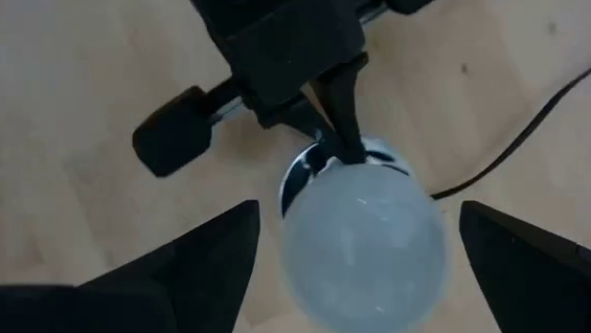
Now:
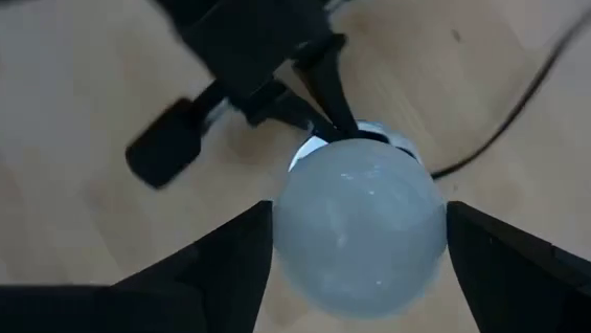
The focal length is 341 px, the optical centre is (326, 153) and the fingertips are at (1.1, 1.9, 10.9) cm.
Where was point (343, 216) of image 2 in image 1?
[354, 235]
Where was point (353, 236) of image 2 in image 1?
[361, 255]
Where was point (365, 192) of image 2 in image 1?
[378, 218]
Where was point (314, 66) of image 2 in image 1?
[331, 81]
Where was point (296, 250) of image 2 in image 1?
[299, 264]
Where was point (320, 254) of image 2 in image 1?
[325, 270]
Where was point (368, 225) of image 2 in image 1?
[377, 247]
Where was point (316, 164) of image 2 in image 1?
[330, 187]
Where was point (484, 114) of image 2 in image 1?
[479, 146]
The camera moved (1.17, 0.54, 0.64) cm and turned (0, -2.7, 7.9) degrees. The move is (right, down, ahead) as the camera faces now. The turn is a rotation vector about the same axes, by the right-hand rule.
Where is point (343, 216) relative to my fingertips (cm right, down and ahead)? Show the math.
Match in image 1: (354, 235)
Lens distortion: small
Without the rotation = (354, 235) rotated by (0, 2.7, -7.9) degrees = (381, 230)
Shift in x = 381 - 343 = 38 px
Pixels from centre = 381 - 326 = 55 px
Depth = (focal length * move right - pixels from centre * move ahead) / shift = (341 * 1.17 - 55 * 0.64) / 38 = (398.97 - 35.2) / 38 = 363.77 / 38 = 9.6 cm
Right of the camera = (x - centre x) * depth / focal length = (343 - 326) * 9.6 / 341 = 0.5 cm
Down from the camera = (y - centre y) * depth / focal length = (216 - 153) * 9.6 / 341 = 1.8 cm
Offset = (right, down, depth) - fingertips = (0.5, 1.8, 9.6) - (1.1, 1.9, 10.9) = (-0.6, -0.1, -1.3) cm
Between the fingers? yes
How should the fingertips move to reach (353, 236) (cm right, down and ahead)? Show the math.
Match in image 1: (361, 255)
Lens distortion: small
Without the rotation = (361, 255) rotated by (0, 2.7, -7.9) degrees = (391, 249)
Shift in x = 391 - 353 = 38 px
Pixels from centre = 391 - 326 = 65 px
Depth = (focal length * move right - pixels from centre * move ahead) / shift = (341 * 1.17 - 65 * 0.64) / 38 = (398.97 - 41.6) / 38 = 357.37 / 38 = 9.4 cm
Right of the camera = (x - centre x) * depth / focal length = (353 - 326) * 9.4 / 341 = 0.7 cm
Down from the camera = (y - centre y) * depth / focal length = (236 - 153) * 9.4 / 341 = 2.3 cm
Offset = (right, down, depth) - fingertips = (0.7, 2.3, 9.4) - (1.1, 1.9, 10.9) = (-0.4, 0.4, -1.5) cm
Between the fingers? yes
